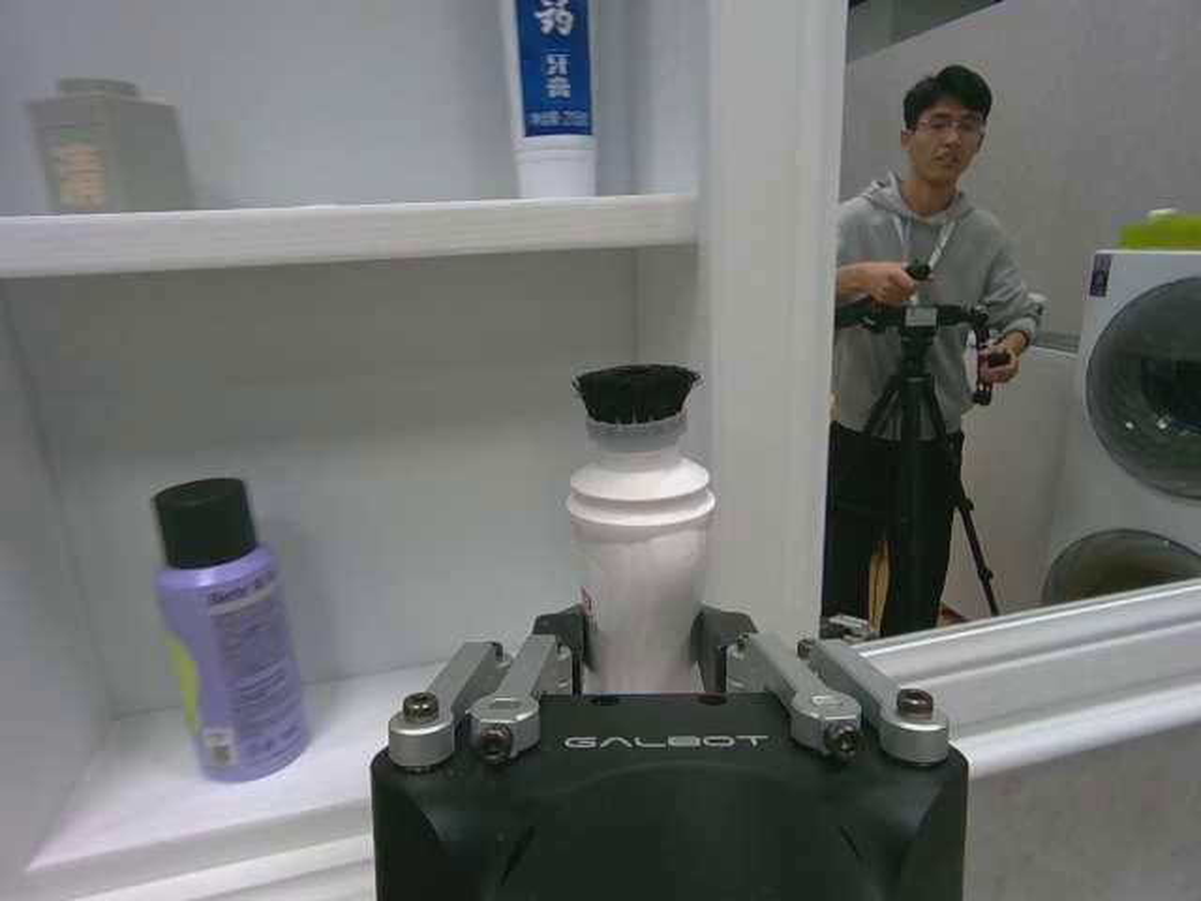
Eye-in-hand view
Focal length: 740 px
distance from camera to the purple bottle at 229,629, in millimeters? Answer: 285 millimeters
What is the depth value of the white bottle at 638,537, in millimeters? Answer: 190 millimeters
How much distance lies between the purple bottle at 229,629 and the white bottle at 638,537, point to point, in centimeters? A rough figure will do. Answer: 19 centimeters
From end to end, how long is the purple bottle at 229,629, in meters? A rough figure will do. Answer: 0.13 meters
